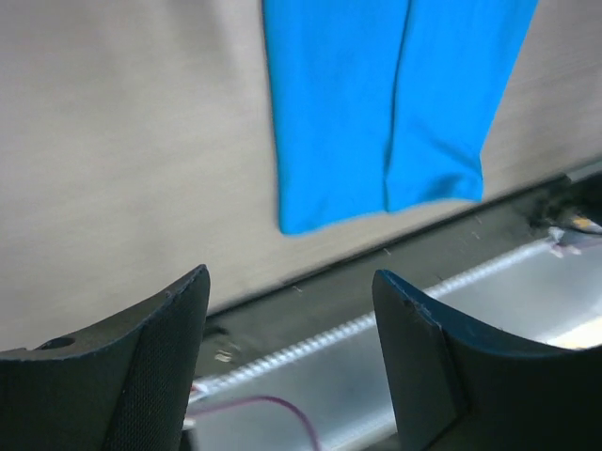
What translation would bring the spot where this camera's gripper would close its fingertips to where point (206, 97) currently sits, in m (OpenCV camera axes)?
(-0.056, -0.099, 0.080)

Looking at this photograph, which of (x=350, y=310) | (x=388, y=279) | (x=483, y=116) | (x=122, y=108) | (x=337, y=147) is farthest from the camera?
(x=350, y=310)

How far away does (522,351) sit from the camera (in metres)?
0.061

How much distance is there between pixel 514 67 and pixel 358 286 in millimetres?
261

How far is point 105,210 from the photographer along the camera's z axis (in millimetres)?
251

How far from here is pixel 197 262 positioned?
31.3cm

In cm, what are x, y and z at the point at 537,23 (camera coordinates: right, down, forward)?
(18.8, -16.3, 29.1)

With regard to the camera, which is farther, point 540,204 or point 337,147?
point 540,204

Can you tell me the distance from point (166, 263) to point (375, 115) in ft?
0.670

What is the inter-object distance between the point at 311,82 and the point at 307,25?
0.035 meters

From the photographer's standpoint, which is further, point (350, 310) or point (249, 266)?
point (350, 310)

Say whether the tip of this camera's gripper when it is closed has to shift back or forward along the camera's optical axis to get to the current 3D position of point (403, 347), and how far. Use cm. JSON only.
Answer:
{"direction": "back", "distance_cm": 4.2}

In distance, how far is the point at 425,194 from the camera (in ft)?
1.138

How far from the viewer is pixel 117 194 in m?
0.247

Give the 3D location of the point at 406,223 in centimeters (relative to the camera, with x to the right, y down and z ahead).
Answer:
(11.1, -0.5, 39.2)

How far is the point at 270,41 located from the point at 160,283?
209 millimetres

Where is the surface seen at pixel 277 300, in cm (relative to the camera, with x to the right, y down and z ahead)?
(-2.6, 7.5, 38.3)

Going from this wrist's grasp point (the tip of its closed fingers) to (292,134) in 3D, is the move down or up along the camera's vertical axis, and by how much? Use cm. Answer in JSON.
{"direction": "up", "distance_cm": 8.4}

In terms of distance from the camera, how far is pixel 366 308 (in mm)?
464

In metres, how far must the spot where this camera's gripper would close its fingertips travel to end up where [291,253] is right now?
0.202

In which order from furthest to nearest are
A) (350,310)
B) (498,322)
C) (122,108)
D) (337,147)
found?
(498,322) → (350,310) → (337,147) → (122,108)

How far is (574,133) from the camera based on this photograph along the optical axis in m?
0.407

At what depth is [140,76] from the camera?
0.207 m

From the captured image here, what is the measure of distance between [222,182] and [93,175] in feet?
0.275

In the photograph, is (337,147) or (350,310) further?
(350,310)

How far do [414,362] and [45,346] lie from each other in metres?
0.086

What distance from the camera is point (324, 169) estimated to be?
29.6 centimetres
